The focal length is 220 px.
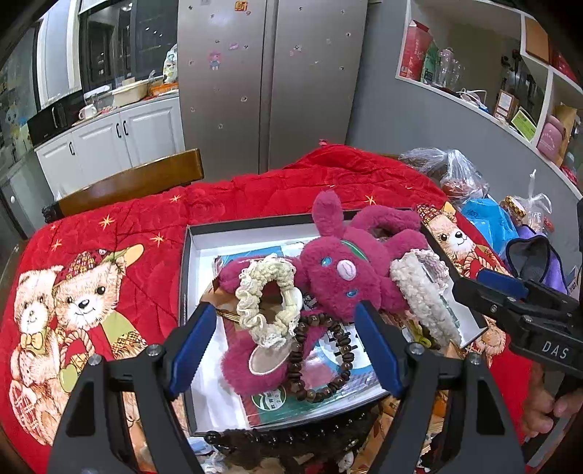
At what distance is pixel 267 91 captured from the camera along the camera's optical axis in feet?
2.913

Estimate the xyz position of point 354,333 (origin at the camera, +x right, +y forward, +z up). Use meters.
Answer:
(0.068, 0.202, -0.088)

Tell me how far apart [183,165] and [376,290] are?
0.443 metres

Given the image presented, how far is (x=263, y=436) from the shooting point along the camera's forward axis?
0.339 feet

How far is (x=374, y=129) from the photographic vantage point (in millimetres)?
1004

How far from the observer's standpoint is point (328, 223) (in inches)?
8.39

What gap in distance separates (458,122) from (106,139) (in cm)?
192.2

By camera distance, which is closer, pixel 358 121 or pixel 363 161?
pixel 363 161

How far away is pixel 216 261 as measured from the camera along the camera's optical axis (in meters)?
0.246

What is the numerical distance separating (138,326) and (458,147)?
3.238 ft

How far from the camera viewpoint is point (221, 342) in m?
0.188

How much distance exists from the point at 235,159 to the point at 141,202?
881 millimetres

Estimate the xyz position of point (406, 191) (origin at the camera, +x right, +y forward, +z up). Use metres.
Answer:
(0.234, 0.382, 0.102)

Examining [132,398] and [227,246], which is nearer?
[132,398]

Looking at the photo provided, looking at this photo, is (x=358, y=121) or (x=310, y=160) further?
(x=358, y=121)

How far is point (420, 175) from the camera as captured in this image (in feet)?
1.427

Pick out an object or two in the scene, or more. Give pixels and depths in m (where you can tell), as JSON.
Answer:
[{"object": "cream scrunchie", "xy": [266, 303], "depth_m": 0.176}, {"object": "brown bead bracelet", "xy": [321, 361]}, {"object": "magenta plush toy", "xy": [339, 277], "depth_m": 0.183}, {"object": "red quilt", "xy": [109, 255], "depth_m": 0.243}, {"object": "black-rimmed box", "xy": [184, 292], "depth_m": 0.192}, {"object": "fluffy white headband", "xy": [423, 299], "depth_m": 0.172}]

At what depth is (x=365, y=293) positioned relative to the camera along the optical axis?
18.1 centimetres
